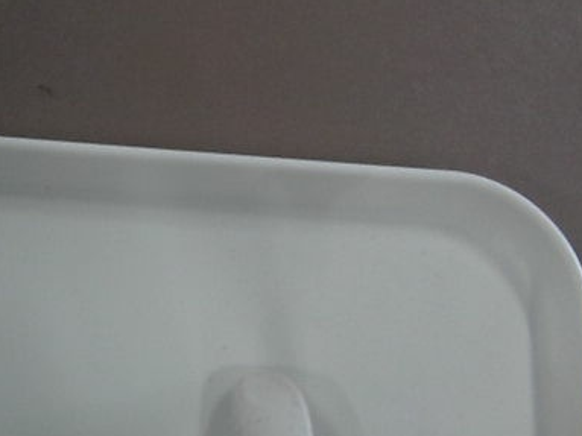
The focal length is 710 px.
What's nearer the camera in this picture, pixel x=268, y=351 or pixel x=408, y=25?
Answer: Pixel x=268, y=351
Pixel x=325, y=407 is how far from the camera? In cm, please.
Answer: Around 16.9 cm
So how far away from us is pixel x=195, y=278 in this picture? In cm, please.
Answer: Around 17.4 cm
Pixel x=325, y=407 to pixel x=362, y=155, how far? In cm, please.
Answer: Around 6.6 cm
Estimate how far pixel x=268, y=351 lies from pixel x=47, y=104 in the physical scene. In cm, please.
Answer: Around 8.6 cm
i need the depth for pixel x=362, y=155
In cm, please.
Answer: Around 18.9 cm
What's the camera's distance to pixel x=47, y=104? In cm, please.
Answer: Around 18.2 cm
